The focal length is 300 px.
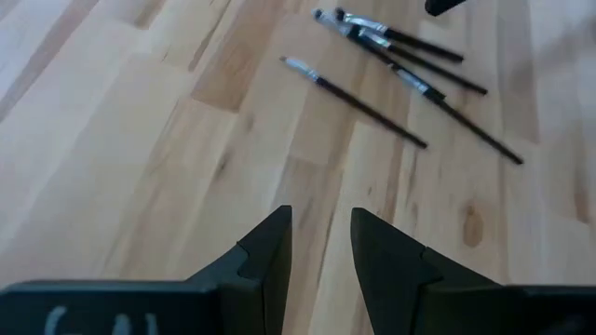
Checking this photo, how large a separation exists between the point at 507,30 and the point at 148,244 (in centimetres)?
40.3

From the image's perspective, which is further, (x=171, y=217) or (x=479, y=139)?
(x=479, y=139)

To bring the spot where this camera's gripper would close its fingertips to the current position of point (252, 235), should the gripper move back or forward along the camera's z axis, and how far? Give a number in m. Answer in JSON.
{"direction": "back", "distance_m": 0.031}

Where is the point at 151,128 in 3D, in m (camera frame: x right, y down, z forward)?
(-0.102, -0.029, 0.206)

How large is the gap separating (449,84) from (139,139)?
0.876 ft

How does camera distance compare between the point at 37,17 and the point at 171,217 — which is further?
the point at 37,17

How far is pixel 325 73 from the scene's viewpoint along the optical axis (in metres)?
0.255

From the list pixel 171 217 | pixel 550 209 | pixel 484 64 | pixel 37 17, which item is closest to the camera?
pixel 171 217

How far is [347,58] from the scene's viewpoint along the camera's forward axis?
266 mm

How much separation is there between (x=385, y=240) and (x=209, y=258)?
0.136 metres

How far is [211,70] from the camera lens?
9.15 inches

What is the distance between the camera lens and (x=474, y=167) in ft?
0.828

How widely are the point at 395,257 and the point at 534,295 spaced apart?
3.6 cm

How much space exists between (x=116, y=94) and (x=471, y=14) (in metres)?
0.355

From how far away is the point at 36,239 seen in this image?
0.555 ft

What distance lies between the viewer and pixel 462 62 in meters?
0.295

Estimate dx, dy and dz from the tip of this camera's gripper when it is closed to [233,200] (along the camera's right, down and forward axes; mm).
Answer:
(-54, 1, 91)

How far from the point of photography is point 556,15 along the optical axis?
0.356m

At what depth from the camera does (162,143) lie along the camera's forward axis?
0.669ft

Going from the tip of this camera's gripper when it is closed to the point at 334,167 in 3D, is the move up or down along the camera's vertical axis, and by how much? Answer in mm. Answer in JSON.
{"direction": "up", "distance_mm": 22}

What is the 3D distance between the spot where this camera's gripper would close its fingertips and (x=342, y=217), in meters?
0.105

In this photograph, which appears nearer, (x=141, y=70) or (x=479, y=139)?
(x=141, y=70)

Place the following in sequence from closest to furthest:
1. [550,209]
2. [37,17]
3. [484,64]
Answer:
[37,17] → [550,209] → [484,64]

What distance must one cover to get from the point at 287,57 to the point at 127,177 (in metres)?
0.153

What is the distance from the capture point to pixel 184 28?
0.791 ft

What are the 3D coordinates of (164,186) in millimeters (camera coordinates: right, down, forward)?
(-88, 10, 194)

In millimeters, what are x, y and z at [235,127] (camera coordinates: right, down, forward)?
(-47, -32, 220)
